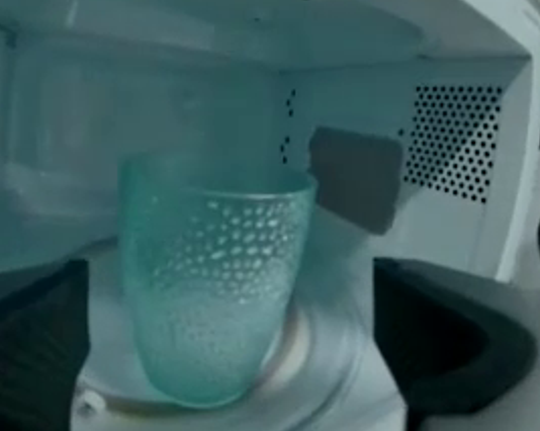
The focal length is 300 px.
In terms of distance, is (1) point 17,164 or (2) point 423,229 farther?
(1) point 17,164

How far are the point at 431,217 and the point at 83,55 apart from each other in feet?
1.066

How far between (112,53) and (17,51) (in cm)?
9.5

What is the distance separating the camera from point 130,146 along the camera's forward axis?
0.293 m

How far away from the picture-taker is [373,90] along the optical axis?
0.215m

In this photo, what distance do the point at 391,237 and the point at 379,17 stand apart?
152 millimetres

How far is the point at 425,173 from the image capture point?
187mm

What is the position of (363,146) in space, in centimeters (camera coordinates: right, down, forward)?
(7.4, -5.1, 23.2)

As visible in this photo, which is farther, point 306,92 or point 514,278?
point 306,92

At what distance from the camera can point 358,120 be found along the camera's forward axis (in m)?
0.232

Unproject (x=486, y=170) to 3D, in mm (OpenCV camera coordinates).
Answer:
(121, -18, 154)

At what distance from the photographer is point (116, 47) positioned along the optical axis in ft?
0.794

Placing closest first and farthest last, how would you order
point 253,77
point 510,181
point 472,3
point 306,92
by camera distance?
point 472,3 → point 510,181 → point 306,92 → point 253,77

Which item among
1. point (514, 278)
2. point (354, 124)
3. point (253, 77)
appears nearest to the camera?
point (514, 278)

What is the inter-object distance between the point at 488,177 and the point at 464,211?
25 millimetres

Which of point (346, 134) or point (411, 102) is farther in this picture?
point (346, 134)

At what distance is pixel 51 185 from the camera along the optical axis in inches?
10.64

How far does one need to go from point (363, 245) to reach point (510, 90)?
0.491ft

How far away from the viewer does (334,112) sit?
10.04 inches

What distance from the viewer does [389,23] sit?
116 mm

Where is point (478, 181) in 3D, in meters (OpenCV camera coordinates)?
(0.119, -0.013, 0.160)

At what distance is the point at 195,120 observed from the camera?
12.35 inches

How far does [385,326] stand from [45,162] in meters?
0.314
